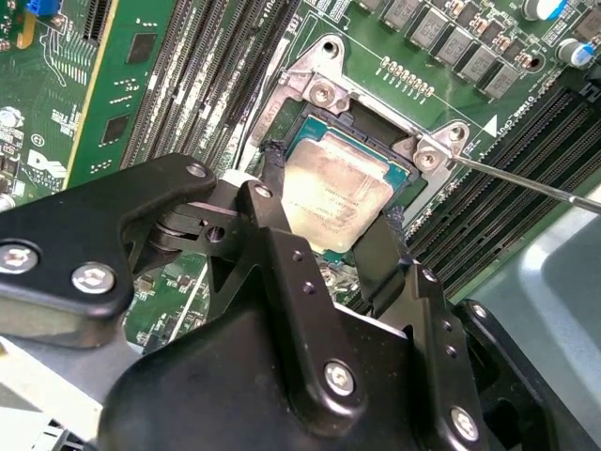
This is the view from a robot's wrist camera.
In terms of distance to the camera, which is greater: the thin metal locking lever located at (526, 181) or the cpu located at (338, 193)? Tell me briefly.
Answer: That would be the cpu.
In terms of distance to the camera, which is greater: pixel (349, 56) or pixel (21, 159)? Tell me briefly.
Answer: That would be pixel (21, 159).
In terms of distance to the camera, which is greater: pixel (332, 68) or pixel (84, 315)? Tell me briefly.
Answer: That would be pixel (332, 68).
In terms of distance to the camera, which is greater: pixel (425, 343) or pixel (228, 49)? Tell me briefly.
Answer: That would be pixel (228, 49).
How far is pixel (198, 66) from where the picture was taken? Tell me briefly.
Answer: Close to 12.7cm.
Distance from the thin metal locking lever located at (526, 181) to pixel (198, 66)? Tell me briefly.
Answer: 11.0cm
